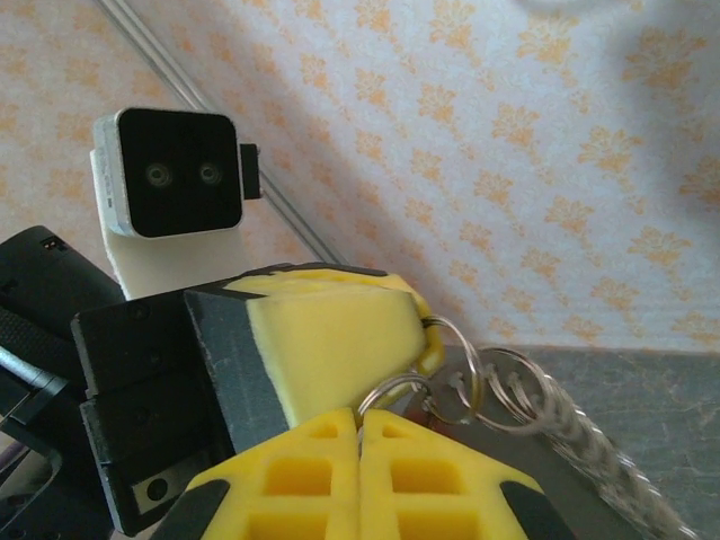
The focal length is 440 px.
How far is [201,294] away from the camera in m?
0.120

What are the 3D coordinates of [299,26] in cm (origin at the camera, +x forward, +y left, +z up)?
(54.1, 7.6, 30.2)

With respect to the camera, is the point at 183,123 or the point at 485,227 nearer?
the point at 183,123

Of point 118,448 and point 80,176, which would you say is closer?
point 118,448

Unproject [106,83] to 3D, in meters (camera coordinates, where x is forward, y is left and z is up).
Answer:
(0.720, 0.418, 0.306)

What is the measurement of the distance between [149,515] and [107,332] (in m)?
0.057

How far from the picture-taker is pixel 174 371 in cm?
13.8

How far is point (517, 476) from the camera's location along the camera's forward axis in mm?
65

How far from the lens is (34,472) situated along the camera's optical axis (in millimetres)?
212

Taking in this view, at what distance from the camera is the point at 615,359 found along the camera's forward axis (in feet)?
1.906

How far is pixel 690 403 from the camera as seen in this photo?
0.474 meters

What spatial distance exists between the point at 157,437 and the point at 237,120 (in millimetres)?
733

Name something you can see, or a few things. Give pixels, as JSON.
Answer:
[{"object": "chain", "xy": [585, 442]}, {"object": "keyring", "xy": [478, 388]}]

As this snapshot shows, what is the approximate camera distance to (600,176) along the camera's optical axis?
44.3 centimetres

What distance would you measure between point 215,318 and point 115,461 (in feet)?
0.177

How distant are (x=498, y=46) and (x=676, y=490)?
1.507ft

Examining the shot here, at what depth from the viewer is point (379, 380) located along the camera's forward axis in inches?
3.81
